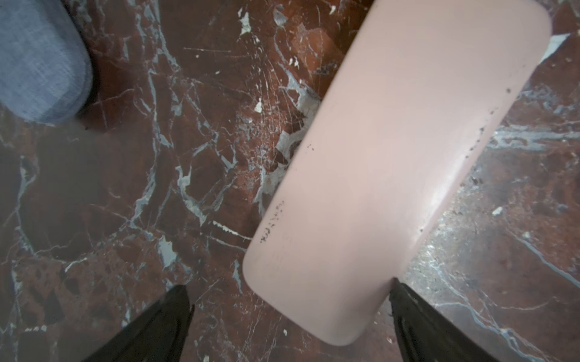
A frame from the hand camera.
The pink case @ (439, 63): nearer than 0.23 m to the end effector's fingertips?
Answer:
Yes.
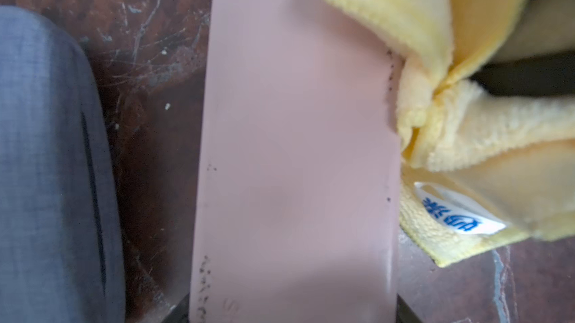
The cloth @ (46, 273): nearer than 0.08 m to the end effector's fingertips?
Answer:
No.
